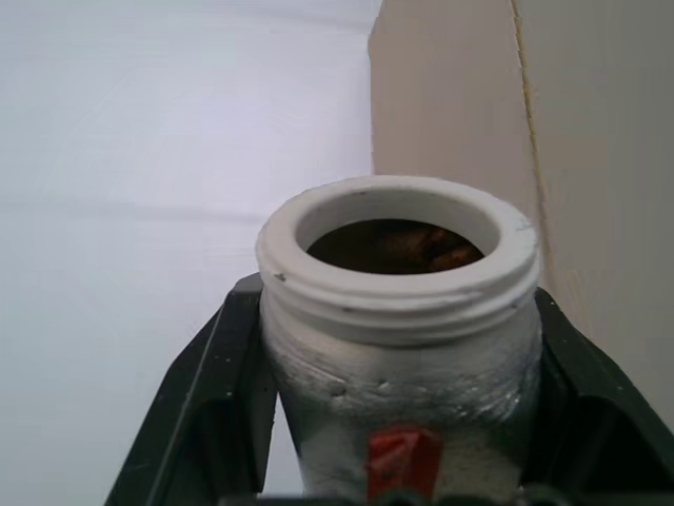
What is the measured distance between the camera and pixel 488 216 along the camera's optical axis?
6.5 centimetres

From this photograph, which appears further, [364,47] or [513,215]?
[364,47]

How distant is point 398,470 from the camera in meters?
0.06

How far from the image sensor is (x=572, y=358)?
0.06m

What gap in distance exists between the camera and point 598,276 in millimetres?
208

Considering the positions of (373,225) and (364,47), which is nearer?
(373,225)

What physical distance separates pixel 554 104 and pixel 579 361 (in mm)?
237

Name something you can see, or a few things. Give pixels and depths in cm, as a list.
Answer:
- uncapped jar [399, 316]: 5.2 cm

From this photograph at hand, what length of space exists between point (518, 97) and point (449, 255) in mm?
265

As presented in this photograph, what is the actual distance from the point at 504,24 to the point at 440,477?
1.123ft

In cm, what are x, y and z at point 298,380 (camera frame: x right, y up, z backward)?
(-0.6, -1.9, -6.3)

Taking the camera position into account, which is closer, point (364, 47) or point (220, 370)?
point (220, 370)

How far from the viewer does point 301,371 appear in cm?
6.2

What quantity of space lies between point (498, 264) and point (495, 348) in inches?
0.47

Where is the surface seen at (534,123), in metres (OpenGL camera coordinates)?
(0.128, 0.084, -0.269)

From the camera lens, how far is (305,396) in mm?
63

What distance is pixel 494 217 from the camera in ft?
0.21

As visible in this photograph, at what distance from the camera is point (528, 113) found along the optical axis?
10.92 inches
